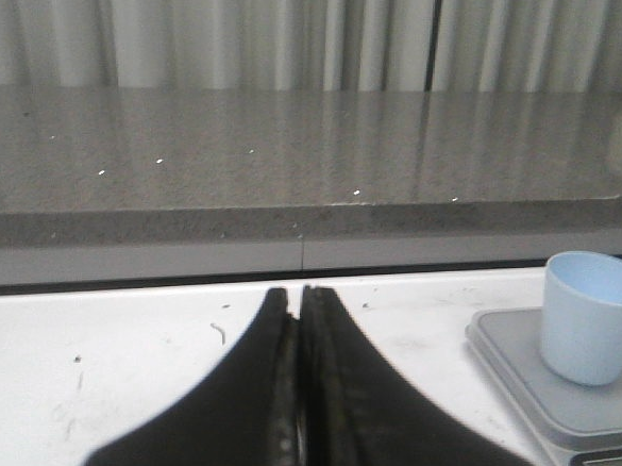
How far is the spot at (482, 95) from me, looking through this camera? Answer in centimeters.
115.9 cm.
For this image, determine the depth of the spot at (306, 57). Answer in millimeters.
1140 mm.
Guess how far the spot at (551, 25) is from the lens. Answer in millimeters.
1157 mm.
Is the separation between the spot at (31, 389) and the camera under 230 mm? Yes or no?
No.
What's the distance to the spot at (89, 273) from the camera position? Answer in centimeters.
55.9 cm.
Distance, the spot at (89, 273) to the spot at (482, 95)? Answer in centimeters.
93.0 cm.
